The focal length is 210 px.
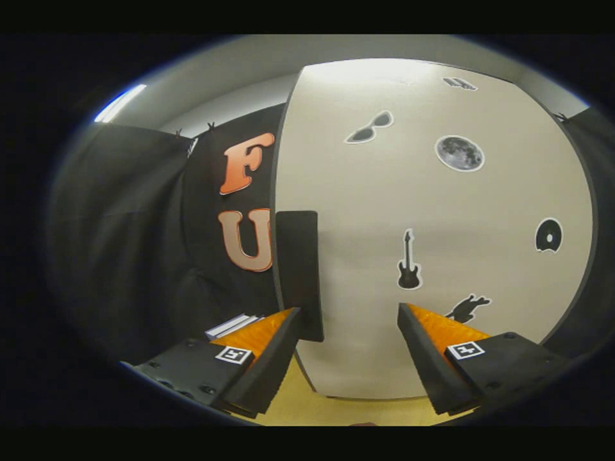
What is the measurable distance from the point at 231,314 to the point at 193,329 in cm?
31.7

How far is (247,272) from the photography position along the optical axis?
2.876ft

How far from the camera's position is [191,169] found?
1051mm

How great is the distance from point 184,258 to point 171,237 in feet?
0.479

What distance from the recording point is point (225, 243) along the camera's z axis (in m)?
0.922

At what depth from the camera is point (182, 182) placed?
1041 mm

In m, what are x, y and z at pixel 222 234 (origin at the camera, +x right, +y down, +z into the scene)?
(-0.401, 0.015, 0.931)

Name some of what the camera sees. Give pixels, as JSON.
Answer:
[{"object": "white cabinet door", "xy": [446, 211]}, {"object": "dark rectangular handle", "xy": [299, 268]}]

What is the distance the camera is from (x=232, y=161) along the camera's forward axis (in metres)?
0.956

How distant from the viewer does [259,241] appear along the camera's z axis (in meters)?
0.858

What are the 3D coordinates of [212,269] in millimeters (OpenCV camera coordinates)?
(-476, 211, 943)

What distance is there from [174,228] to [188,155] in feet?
1.752

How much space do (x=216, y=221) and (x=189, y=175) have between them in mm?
414

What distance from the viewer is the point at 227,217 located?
92.7 centimetres

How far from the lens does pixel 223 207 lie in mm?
940
